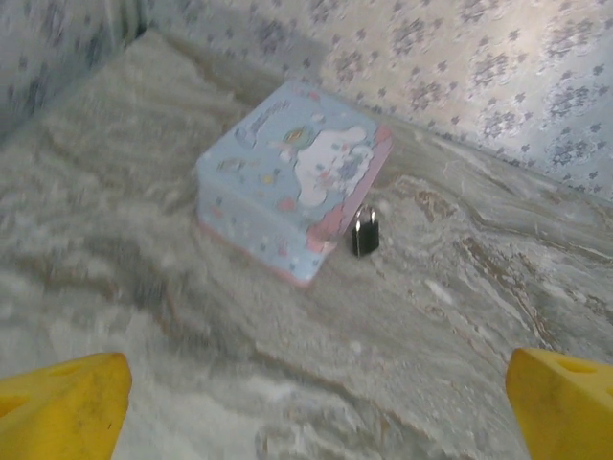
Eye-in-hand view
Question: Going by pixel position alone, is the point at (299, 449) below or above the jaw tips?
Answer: Below.

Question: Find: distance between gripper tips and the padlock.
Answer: 0.281 m.

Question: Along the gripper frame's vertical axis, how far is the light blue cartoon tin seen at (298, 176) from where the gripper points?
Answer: 0.024 m down.

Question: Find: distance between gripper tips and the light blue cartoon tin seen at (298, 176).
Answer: 0.237 m.

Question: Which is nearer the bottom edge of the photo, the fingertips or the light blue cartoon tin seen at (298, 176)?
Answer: The fingertips.

